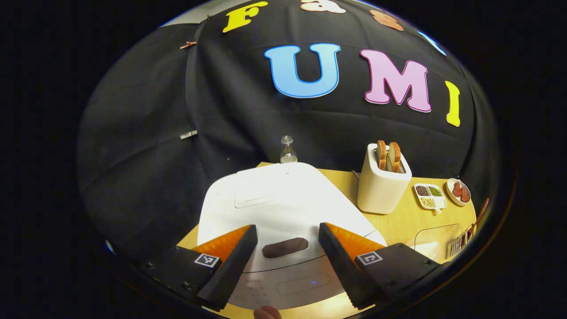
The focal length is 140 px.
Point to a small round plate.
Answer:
(458,193)

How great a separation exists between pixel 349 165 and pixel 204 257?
2.272 ft

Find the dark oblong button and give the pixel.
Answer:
(286, 247)

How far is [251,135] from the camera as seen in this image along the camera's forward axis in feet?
2.294

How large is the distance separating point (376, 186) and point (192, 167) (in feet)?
3.067

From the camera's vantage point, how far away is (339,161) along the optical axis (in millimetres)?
648

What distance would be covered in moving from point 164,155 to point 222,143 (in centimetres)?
36.5

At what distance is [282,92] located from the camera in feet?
1.807

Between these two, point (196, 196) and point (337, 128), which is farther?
point (196, 196)

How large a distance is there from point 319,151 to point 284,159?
22.1cm

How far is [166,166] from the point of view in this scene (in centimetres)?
59.5

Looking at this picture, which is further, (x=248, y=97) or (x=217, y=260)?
(x=248, y=97)

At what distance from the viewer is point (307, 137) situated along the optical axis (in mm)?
630

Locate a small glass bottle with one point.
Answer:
[288, 151]

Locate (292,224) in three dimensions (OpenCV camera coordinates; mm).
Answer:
(11, 93, 171)

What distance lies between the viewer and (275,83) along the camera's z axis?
1.767ft

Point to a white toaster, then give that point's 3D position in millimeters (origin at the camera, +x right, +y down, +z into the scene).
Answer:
[382, 186], at (254, 71, 301)

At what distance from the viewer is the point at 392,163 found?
300 mm

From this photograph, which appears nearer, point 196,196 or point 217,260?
point 217,260

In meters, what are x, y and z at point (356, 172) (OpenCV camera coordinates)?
(0.338, 0.054, 0.597)

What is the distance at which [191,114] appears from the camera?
67.6 centimetres
